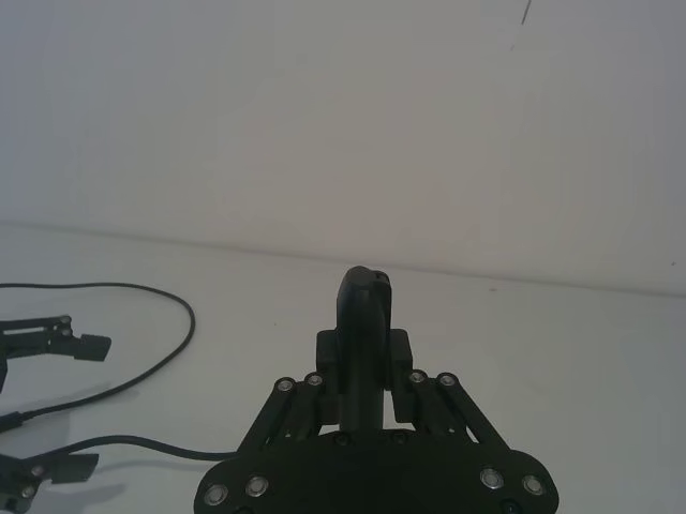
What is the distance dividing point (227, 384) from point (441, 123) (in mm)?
374

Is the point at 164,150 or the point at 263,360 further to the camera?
the point at 164,150

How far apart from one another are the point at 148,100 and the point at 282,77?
7.11 inches

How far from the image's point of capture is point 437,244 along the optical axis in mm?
576

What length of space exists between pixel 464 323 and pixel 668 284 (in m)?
0.298

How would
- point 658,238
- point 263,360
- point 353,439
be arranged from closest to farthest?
point 353,439 → point 263,360 → point 658,238

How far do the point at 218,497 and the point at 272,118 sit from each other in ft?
1.607

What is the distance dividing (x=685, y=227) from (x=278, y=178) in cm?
50.6

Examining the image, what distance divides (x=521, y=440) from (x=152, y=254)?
485mm

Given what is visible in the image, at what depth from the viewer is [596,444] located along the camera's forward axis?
33.3 centimetres

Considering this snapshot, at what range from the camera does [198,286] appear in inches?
20.04

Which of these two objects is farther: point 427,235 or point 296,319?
point 427,235

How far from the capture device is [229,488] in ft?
0.320

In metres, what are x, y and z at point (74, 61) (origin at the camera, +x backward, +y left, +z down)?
(-0.525, 0.334, -0.246)

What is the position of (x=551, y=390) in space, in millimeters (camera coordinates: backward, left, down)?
(-381, -192, 121)

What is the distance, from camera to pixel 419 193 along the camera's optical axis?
54.8 cm

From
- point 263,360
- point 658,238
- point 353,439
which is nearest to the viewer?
point 353,439

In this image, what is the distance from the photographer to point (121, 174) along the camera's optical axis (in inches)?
23.33

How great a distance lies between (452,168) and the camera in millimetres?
528

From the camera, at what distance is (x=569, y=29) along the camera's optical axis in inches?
17.20

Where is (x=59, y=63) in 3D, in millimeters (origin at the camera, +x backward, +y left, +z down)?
(-529, 356, -245)

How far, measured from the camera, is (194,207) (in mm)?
600
